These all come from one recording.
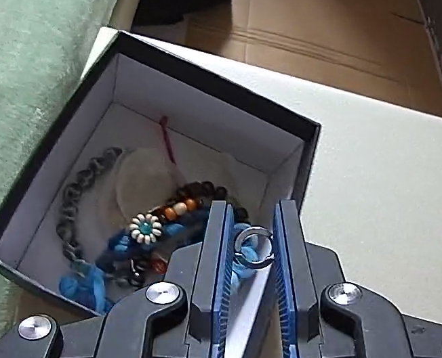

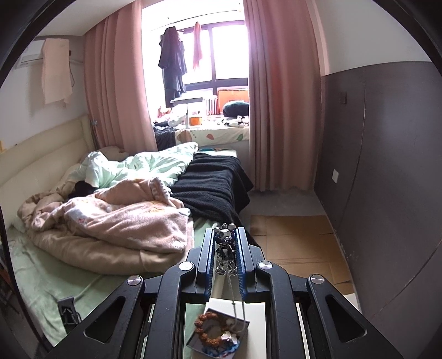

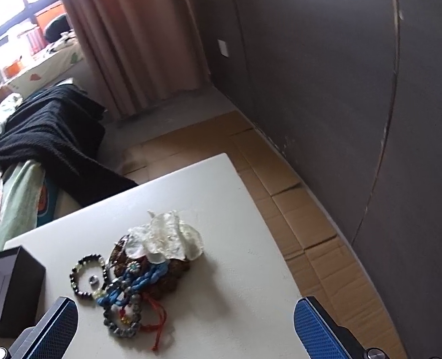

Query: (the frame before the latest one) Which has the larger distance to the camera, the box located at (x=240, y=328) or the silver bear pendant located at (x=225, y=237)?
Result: The box is the more distant one.
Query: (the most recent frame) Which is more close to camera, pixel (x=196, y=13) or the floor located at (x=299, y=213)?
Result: It's the floor located at (x=299, y=213).
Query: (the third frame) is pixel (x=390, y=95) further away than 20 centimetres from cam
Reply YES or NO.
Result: YES
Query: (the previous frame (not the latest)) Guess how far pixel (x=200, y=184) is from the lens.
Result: Around 92.0 centimetres.
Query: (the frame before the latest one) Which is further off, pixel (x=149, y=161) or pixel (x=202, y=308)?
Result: Pixel (x=149, y=161) is further away.
